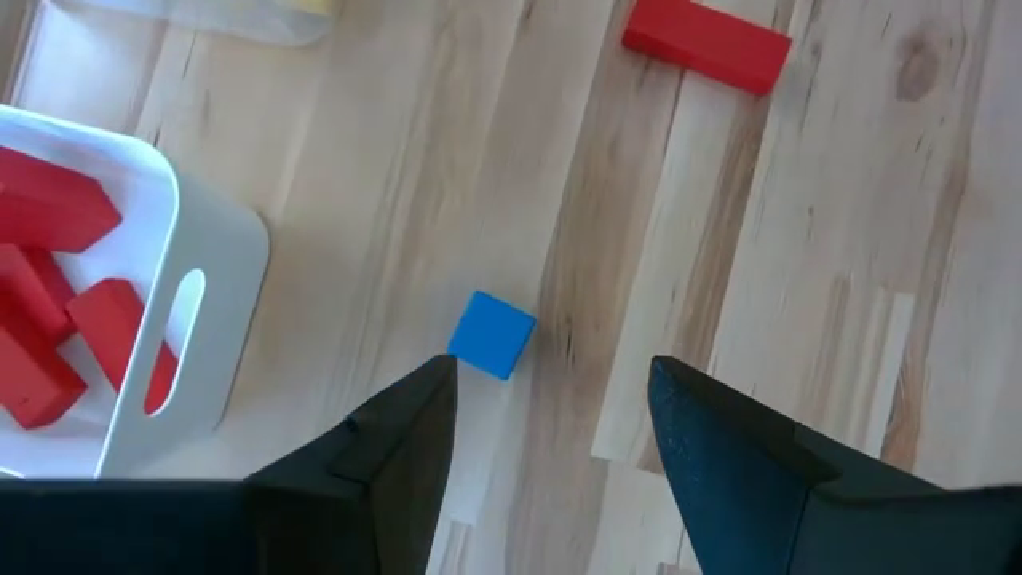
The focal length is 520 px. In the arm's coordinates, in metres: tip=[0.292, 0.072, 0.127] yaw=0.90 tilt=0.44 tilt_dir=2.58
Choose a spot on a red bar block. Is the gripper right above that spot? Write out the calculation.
Red bar block: at (58, 213)
Spot straight below the gripper: (553, 358)
Gap right in the image ≈ -0.220 m
Gap up in the image ≈ 0.067 m
Image right, in the arm's axes = (cos(yaw), sin(yaw)) = (cos(0.90), sin(0.90)) = (0.622, 0.783)
Image up, in the arm's axes = (-sin(yaw), cos(yaw)) = (-0.783, 0.622)
Move = gap right × image right + gap up × image up = -0.220 × (0.622, 0.783) + 0.067 × (-0.783, 0.622) = (-0.189, -0.131) m
Target = tip + move = (0.292, 0.072) + (-0.189, -0.131) = (0.103, -0.059) m
Length of the move = √((-0.189)² + (-0.131)²) = 0.230 m
Lined up (within 0.02 m)? 0.230 ≥ 0.02, so no
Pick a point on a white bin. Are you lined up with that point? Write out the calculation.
White bin: at (186, 246)
Spot straight below the gripper: (553, 358)
Gap right in the image ≈ -0.135 m
Gap up in the image ≈ 0.043 m
Image right, in the arm's axes = (cos(yaw), sin(yaw)) = (cos(0.90), sin(0.90)) = (0.622, 0.783)
Image up, in the arm's axes = (-sin(yaw), cos(yaw)) = (-0.783, 0.622)
Move = gap right × image right + gap up × image up = -0.135 × (0.622, 0.783) + 0.043 × (-0.783, 0.622) = (-0.118, -0.079) m
Target = tip + move = (0.292, 0.072) + (-0.118, -0.079) = (0.174, -0.007) m
Length of the move = √((-0.118)² + (-0.079)²) = 0.142 m
Lined up (within 0.02 m)? 0.142 ≥ 0.02, so no
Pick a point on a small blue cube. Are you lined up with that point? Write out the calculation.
Small blue cube: at (495, 326)
Spot straight below the gripper: (553, 358)
Gap right in the image ≈ -0.025 m
Gap up in the image ≈ 0.014 m
Image right, in the arm's axes = (cos(yaw), sin(yaw)) = (cos(0.90), sin(0.90)) = (0.622, 0.783)
Image up, in the arm's axes = (-sin(yaw), cos(yaw)) = (-0.783, 0.622)
Move = gap right × image right + gap up × image up = -0.025 × (0.622, 0.783) + 0.014 × (-0.783, 0.622) = (-0.027, -0.011) m
Target = tip + move = (0.292, 0.072) + (-0.027, -0.011) = (0.265, 0.061) m
Length of the move = √((-0.027)² + (-0.011)²) = 0.029 m
Lined up (within 0.02 m)? 0.029 ≥ 0.02, so no
